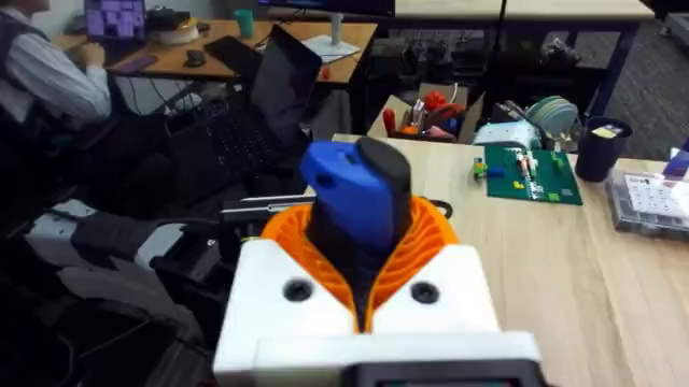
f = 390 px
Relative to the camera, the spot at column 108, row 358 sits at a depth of 1.5 m.
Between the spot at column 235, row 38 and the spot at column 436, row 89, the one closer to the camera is the spot at column 436, row 89.
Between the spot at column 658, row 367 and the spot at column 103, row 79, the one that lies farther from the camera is the spot at column 103, row 79.
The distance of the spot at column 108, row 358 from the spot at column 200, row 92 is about 2.0 m.
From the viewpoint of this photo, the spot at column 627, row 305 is 0.5 m away.
